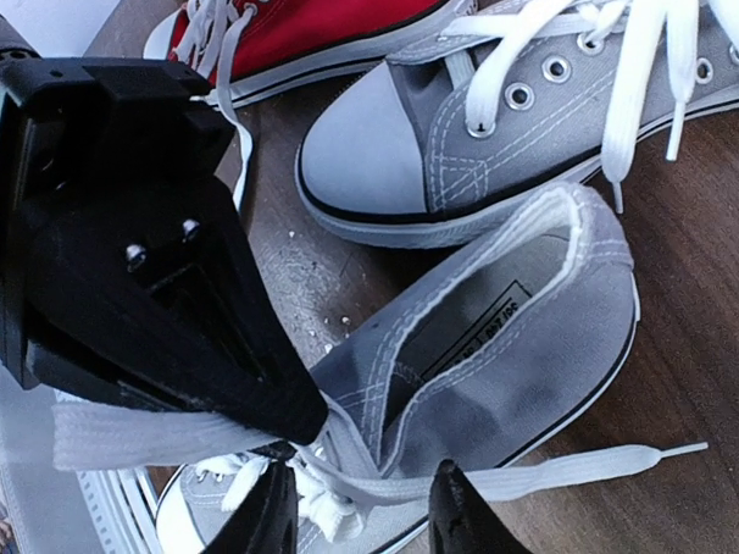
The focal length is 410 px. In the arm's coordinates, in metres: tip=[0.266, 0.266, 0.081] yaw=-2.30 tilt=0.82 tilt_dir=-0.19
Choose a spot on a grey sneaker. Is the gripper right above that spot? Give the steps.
Grey sneaker: pixel (504, 343)
Going straight down, the gripper lands at: (371, 475)
Gap right in the image ~ 0.032 m
Gap up in the image ~ 0.034 m
Image right, in the arm's axes = (cos(yaw), sin(yaw)) = (cos(-2.30), sin(-2.30)) = (-0.666, -0.746)
Image up, in the arm's axes = (-sin(yaw), cos(yaw)) = (0.746, -0.666)
Move = gap right * image right + gap up * image up = 0.032 * (-0.666, -0.746) + 0.034 * (0.746, -0.666) = (0.004, -0.047) m
Target = tip + move = (0.266, 0.266) + (0.004, -0.047) = (0.270, 0.219) m
Distance to move = sqrt(0.004**2 + (-0.047)**2) = 0.047 m
Lined up (within 0.02 m)? 0.047 >= 0.02, so no
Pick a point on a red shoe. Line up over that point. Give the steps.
Red shoe: pixel (290, 29)
Going straight down, the gripper lands at: (371, 475)
Gap right in the image ~ -0.053 m
Gap up in the image ~ 0.193 m
Image right, in the arm's axes = (cos(yaw), sin(yaw)) = (cos(-2.30), sin(-2.30)) = (-0.666, -0.746)
Image up, in the arm's axes = (-sin(yaw), cos(yaw)) = (0.746, -0.666)
Move = gap right * image right + gap up * image up = -0.053 * (-0.666, -0.746) + 0.193 * (0.746, -0.666) = (0.179, -0.089) m
Target = tip + move = (0.266, 0.266) + (0.179, -0.089) = (0.445, 0.177) m
Distance to move = sqrt(0.179**2 + (-0.089)**2) = 0.200 m
Already lined up (within 0.02 m)? 0.200 >= 0.02, so no
